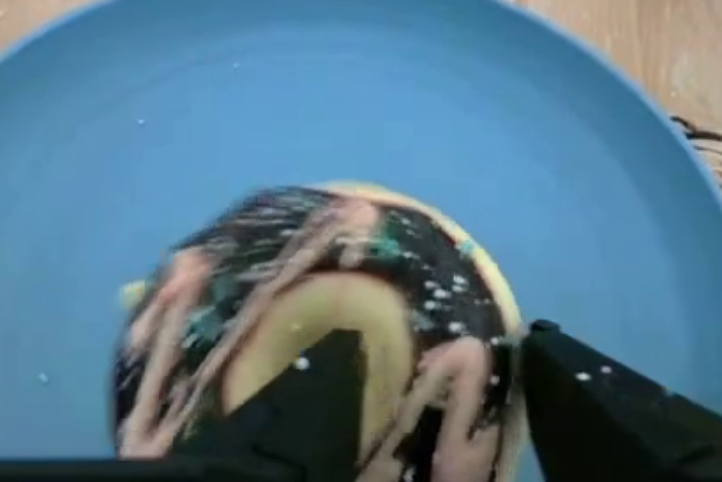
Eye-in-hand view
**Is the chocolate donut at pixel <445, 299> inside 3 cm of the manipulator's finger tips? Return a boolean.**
true

